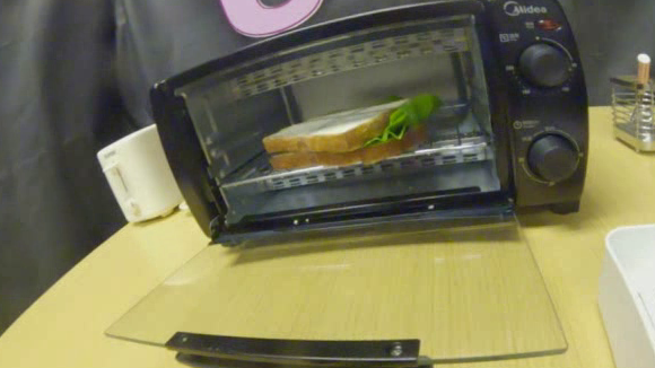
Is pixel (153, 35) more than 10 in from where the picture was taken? yes
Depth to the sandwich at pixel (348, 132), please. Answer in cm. 26.2 cm from the camera.
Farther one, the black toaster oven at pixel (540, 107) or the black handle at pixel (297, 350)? the black toaster oven
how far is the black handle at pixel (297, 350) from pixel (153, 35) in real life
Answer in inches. My estimate is 39.7 in.
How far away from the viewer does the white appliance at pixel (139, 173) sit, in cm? Maybe 55.6 cm.
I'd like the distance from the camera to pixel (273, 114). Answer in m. I'd estimate 0.443 m.
